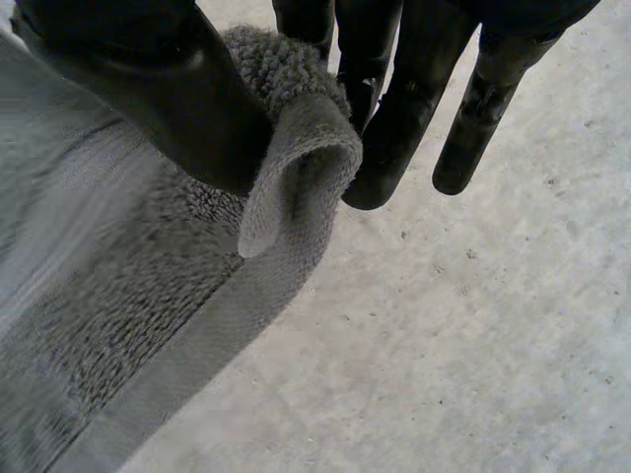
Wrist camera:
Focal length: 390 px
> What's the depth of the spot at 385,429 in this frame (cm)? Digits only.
54.5
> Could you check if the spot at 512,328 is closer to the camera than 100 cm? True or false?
True
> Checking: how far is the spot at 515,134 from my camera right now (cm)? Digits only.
58.0
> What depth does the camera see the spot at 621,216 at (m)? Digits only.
0.578
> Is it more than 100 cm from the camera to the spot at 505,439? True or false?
False
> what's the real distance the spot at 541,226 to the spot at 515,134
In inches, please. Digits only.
5.6
